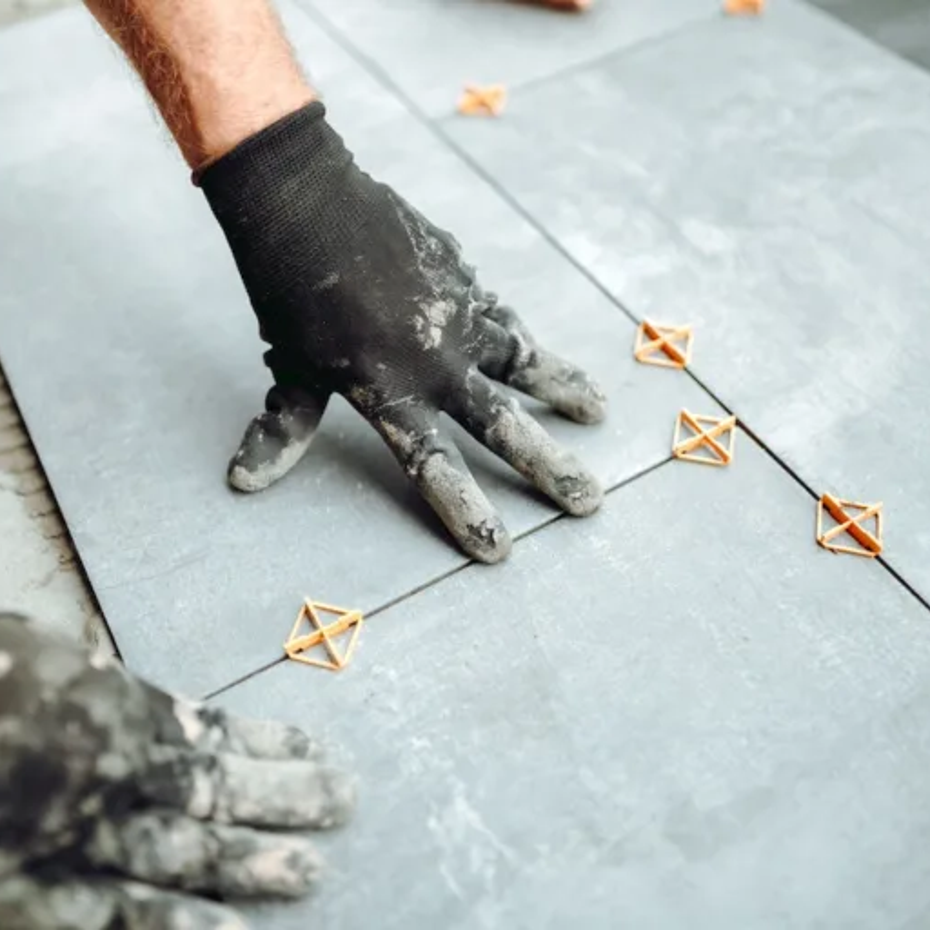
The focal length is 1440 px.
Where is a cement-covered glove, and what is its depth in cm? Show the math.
Position in the image: (384, 333)
Opposite edges: (227, 155), (576, 514)
Size in the image = √((576 - 227)² + (514 - 155)²) = 501 px
True size ≈ 22.3 cm
Depth = focal length × true size / size in the image = 1440 × 22.3 / 501 = 64.1 cm
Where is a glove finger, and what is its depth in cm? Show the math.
Position in the image: (206, 856)
Opposite edges: (91, 840), (320, 872)
Size in the image = √((320 - 91)² + (872 - 840)²) = 231 px
True size ≈ 8.6 cm
Depth = focal length × true size / size in the image = 1440 × 8.6 / 231 = 53.6 cm
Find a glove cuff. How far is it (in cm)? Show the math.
Position in the image: (275, 177)
Opposite edges: (217, 220), (335, 131)
Size in the image = √((335 - 217)² + (220 - 131)²) = 148 px
True size ≈ 6.5 cm
Depth = focal length × true size / size in the image = 1440 × 6.5 / 148 = 63.2 cm
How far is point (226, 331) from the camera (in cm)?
76.0
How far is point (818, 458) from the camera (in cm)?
66.9
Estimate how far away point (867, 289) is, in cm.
73.6
